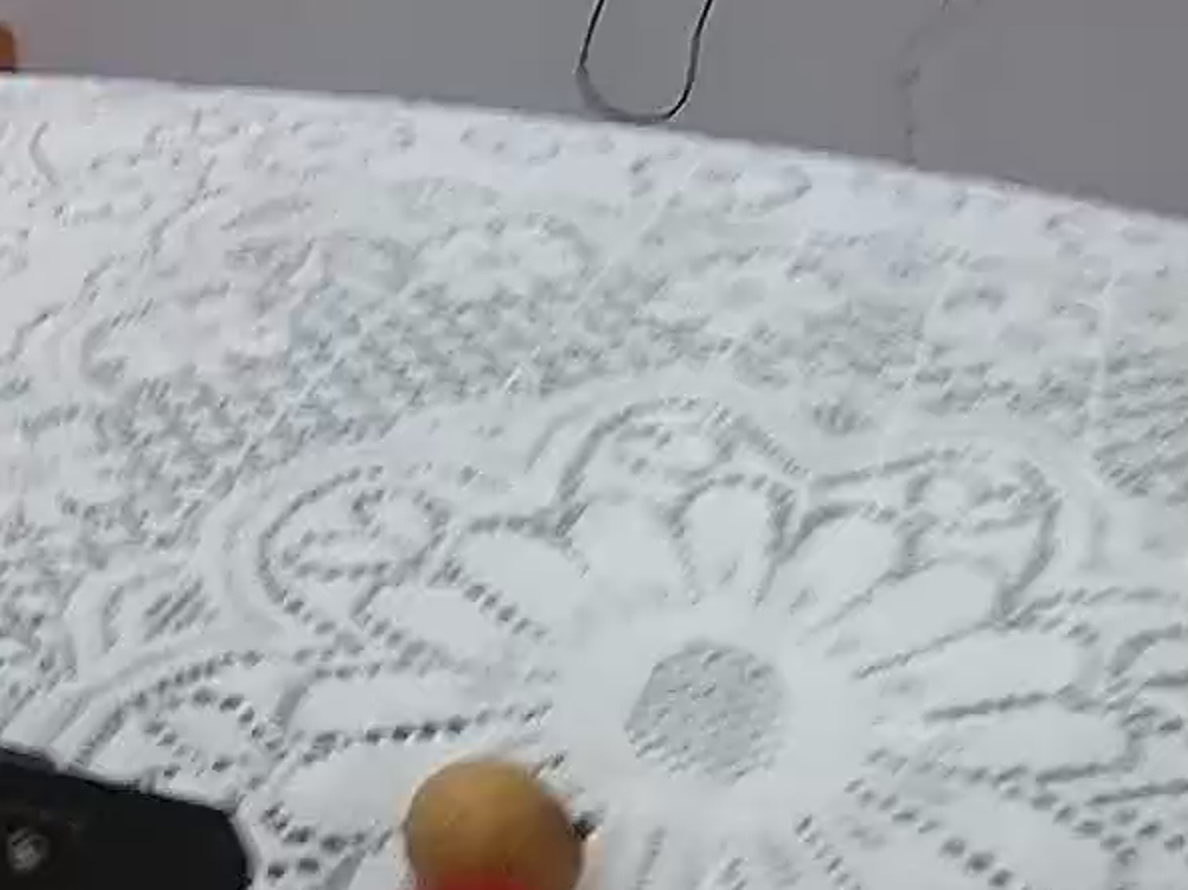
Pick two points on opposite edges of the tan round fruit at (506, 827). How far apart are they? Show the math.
Physical size ≈ 2.7 cm
Edges: (406, 815), (580, 837)
Size in pixels = sqrt((580 - 406)^2 + (837 - 815)^2) = 175 px
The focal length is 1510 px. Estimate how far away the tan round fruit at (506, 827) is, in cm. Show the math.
Depth = focal length * physical size / size in pixels = 1510 * 2.7 / 175 = 23.3 cm
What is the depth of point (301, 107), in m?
0.551
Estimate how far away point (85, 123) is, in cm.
54.7
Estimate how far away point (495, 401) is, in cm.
36.6
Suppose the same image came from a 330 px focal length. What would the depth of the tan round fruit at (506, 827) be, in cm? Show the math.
Depth = focal length * physical size / size in pixels = 330 * 2.7 / 175 = 5.1 cm
